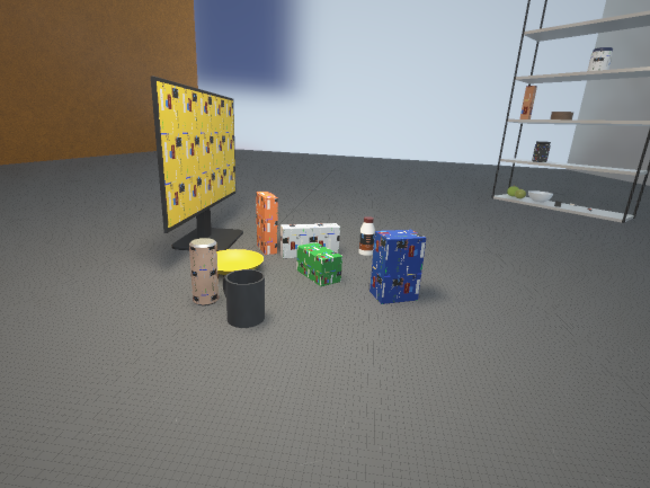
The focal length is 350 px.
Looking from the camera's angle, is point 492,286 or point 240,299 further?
point 492,286

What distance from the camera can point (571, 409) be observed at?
505mm

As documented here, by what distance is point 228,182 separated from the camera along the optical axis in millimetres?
1281

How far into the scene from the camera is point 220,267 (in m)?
0.930

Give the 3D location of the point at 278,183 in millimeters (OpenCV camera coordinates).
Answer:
(-314, -413, 2376)

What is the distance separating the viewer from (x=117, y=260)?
3.126 ft

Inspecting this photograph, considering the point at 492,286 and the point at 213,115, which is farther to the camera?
the point at 213,115

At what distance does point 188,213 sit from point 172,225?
3.69 inches

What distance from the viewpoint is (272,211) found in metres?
1.014

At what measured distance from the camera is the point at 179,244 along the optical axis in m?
1.075

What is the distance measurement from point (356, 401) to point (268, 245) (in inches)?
24.37

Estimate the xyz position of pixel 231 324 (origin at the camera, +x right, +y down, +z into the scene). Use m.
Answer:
(-0.178, 0.152, 0.675)

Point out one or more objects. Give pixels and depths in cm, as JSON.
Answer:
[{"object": "mug", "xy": [245, 298], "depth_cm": 65.1}, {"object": "box", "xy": [267, 222], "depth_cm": 101.9}, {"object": "monitor", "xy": [194, 158], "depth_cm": 97.6}]

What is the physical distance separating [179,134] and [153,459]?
28.36 inches

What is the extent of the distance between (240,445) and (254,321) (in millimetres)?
265

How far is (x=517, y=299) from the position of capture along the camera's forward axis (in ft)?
2.757

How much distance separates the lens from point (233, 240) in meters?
1.131
